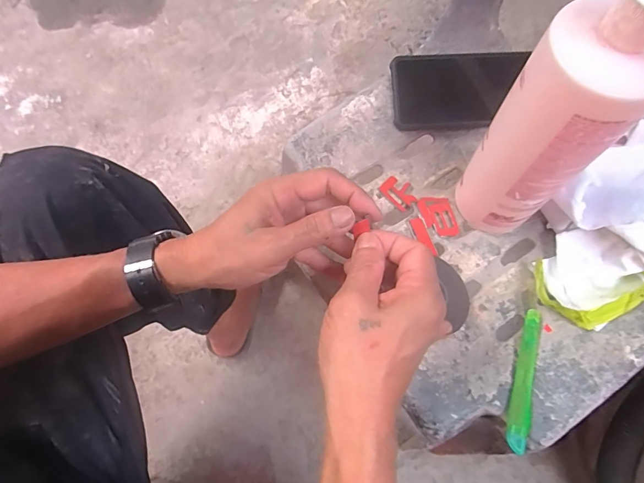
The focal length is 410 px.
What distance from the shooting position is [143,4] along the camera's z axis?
1.042m

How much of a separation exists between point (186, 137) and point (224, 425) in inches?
23.56

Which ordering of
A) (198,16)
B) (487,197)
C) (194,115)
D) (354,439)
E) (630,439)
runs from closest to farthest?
(354,439) → (487,197) → (630,439) → (194,115) → (198,16)

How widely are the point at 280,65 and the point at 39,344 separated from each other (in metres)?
0.828

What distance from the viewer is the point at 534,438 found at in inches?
13.08

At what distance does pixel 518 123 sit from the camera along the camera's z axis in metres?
0.305

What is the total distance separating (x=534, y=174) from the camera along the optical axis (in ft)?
1.019

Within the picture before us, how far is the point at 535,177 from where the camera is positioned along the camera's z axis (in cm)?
31.4

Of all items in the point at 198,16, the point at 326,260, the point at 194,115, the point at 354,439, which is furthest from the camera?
the point at 198,16

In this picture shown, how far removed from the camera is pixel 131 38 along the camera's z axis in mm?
1000

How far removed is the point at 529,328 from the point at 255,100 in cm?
77.0

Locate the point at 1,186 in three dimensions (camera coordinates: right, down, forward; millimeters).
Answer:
(-265, -45, 338)

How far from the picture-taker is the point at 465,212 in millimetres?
429

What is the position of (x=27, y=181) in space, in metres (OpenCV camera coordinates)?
(-0.242, -0.049, 0.337)

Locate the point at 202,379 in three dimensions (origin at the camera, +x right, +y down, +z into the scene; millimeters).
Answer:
(-216, 250, 742)

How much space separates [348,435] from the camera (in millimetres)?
221

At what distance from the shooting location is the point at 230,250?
0.916ft

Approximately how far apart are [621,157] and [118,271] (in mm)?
447

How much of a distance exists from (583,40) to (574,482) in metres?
0.709

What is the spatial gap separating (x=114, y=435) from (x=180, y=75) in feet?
2.734

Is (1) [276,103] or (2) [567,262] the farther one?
(1) [276,103]

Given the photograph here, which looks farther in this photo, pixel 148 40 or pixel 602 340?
pixel 148 40

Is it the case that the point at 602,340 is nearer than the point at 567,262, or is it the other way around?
the point at 602,340
